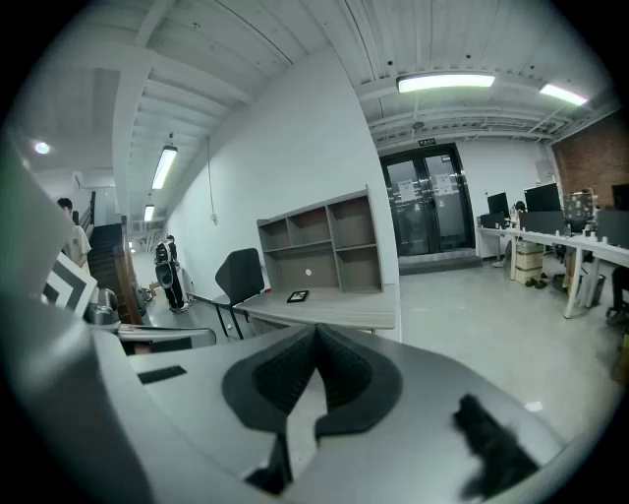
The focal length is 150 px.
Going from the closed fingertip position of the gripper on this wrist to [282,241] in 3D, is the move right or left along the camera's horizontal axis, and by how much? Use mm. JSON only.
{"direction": "left", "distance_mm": 283}

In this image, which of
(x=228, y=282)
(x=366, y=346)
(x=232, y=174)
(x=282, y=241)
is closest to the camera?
(x=366, y=346)

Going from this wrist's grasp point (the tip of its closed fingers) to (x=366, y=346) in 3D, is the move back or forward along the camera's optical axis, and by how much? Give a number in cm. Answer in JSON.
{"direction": "back", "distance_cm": 3.5}

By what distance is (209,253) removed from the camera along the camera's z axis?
1924 millimetres

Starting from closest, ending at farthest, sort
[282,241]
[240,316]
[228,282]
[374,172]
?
[374,172], [228,282], [282,241], [240,316]

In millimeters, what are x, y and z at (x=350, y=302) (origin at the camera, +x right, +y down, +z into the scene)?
(176, 270, 755)

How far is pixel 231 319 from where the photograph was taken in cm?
171.7

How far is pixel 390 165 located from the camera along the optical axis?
307.5 centimetres

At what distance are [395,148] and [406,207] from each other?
137.9cm

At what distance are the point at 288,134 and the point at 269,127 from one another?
0.28 meters

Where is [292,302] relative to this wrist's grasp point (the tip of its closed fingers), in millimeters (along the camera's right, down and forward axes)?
(-148, 266, 789)

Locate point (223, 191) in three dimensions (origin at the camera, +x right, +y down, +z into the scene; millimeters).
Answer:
(-1124, -724, 1541)

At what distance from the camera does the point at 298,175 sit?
1053mm

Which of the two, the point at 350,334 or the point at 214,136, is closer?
the point at 350,334

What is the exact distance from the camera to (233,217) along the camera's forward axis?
59.04 inches

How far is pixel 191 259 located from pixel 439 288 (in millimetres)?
4449

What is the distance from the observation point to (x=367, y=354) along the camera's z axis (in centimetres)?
6.4

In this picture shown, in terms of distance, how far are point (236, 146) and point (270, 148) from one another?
60.6cm

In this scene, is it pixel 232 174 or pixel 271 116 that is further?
pixel 232 174

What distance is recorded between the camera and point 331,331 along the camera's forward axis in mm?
95

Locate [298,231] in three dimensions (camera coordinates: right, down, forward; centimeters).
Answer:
(-14.2, -15.0, 110.0)

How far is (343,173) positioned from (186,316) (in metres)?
3.16

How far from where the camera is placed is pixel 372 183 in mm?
830

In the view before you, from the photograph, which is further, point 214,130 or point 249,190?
point 214,130

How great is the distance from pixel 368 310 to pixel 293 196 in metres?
0.94

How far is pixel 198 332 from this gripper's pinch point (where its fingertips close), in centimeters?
11.5

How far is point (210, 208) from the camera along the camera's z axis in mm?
1736
